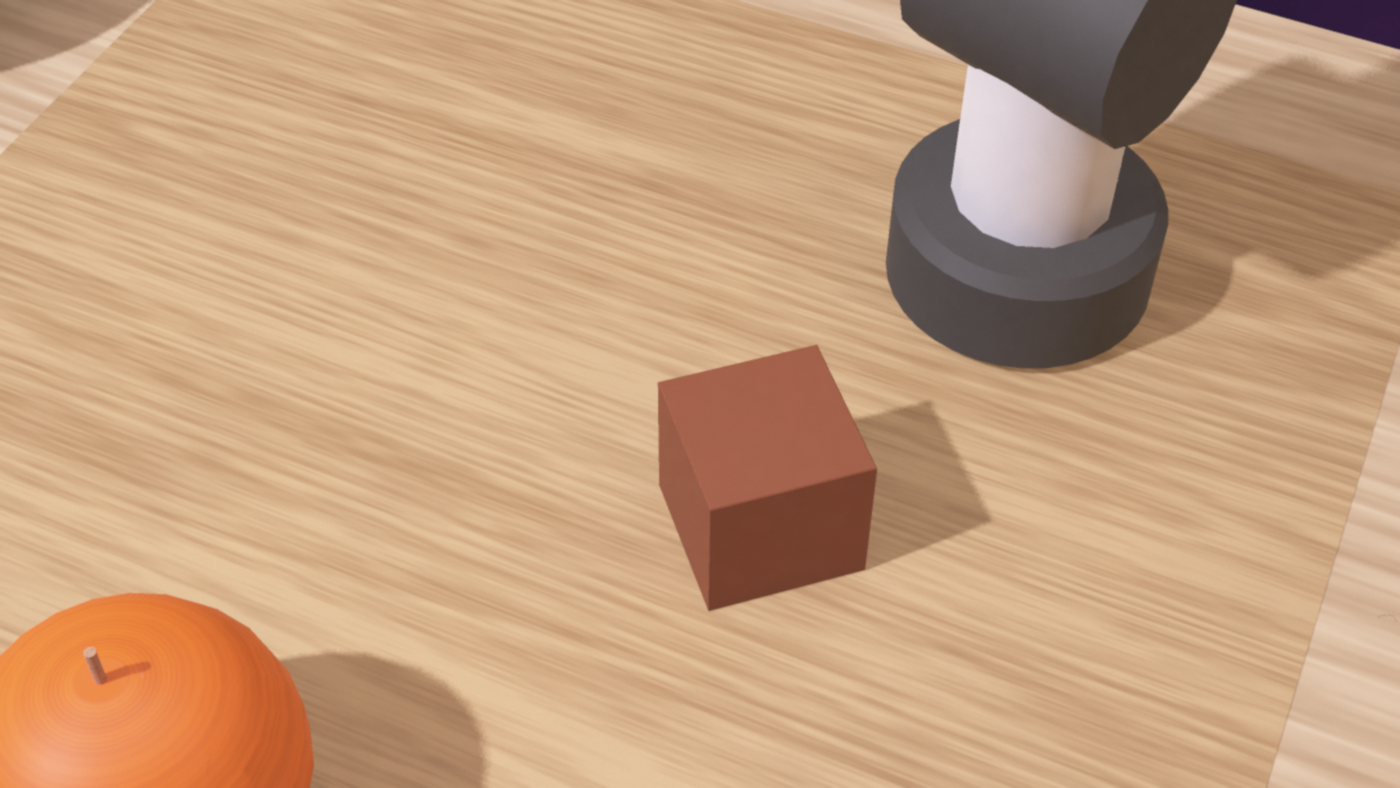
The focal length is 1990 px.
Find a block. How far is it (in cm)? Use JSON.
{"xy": [764, 476], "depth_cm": 47.3}
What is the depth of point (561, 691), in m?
0.48
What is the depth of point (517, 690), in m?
0.48
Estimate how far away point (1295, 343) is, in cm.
55.9
